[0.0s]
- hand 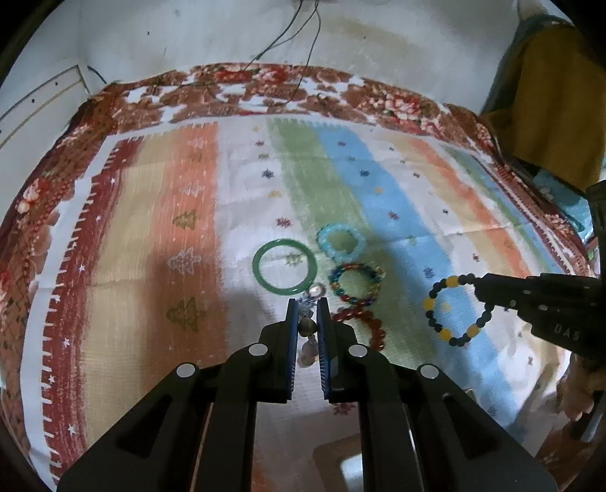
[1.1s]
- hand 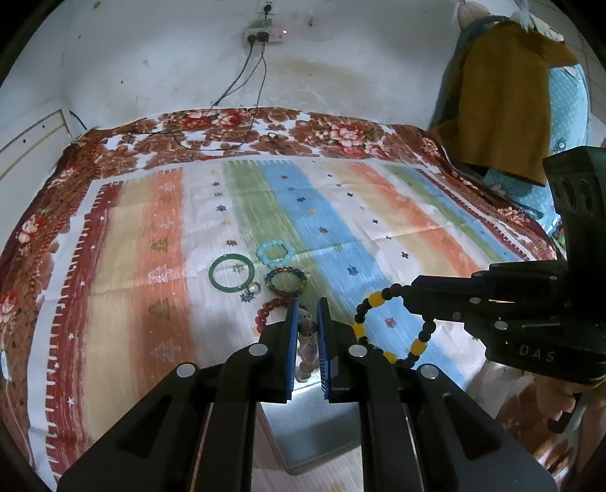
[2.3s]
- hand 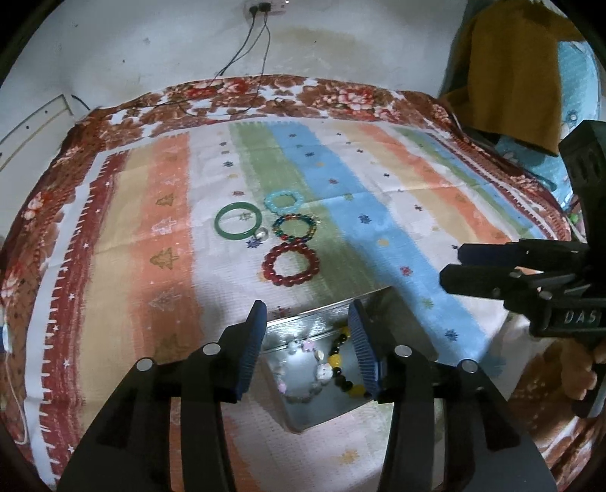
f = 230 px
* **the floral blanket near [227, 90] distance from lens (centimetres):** 76.3
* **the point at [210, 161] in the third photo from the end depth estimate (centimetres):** 37.2
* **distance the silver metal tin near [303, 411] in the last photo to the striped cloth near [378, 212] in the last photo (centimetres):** 34.4
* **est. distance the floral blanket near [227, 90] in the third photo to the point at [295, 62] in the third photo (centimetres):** 35.7
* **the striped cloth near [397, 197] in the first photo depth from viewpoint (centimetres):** 40.9
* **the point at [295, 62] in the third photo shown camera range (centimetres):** 82.5
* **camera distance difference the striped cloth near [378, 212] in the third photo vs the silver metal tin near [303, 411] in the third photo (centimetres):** 22.1
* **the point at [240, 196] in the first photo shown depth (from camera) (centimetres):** 33.1
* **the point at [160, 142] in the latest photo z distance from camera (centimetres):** 49.7
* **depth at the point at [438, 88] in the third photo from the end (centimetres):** 85.6
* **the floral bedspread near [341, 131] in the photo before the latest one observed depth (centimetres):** 95.2
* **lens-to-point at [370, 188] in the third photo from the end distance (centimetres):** 40.8
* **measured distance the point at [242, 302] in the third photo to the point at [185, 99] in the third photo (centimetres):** 87.0
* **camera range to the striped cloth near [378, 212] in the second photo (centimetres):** 58.4
